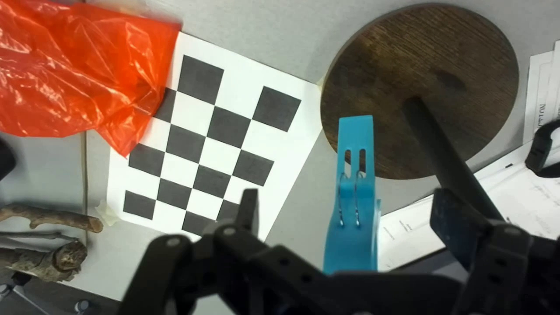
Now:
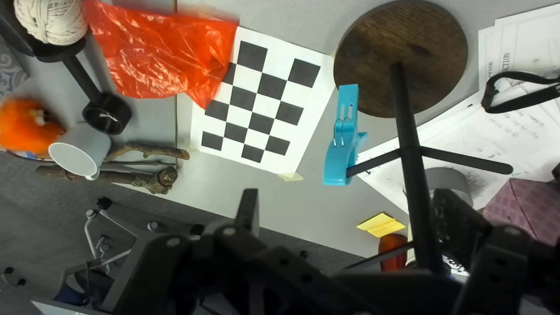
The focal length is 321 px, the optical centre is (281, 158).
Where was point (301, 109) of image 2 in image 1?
[270, 163]
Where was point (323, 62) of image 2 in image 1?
[305, 94]
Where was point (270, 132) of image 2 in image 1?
[224, 195]
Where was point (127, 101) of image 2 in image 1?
[9, 142]
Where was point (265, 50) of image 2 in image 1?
[220, 71]
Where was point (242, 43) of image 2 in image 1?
[186, 58]
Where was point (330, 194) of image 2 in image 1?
hidden
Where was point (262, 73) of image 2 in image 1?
[215, 107]
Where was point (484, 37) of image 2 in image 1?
[538, 67]
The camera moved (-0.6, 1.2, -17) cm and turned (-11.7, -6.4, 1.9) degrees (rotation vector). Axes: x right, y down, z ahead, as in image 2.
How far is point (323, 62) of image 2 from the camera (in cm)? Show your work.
Match in image 1: (305, 94)
Lens distortion: small
With the camera's turn undone = (305, 94) rotated by (11.7, 6.4, -1.9) degrees = (341, 19)
Disparity in y = 19 − 62 = -43 px
Pixels from centre = 19 − 158 = -139 px
Depth = (focal length × move down − pixels from centre × move ahead) ÷ disparity = (321 × 1.2 − (-139) × (-17)) ÷ (-43) = (385.2 − 2363) ÷ (-43) = -1977.8 ÷ (-43) = 46.0 cm
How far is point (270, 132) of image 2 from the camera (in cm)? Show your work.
Match in image 1: (224, 195)
Lens distortion: small
With the camera's turn undone = (224, 195) rotated by (11.7, 6.4, -1.9) degrees = (261, 130)
Disparity in x = 261 − 270 = -9 px, too small to triangulate
Estimated depth ≈ 57.5 cm
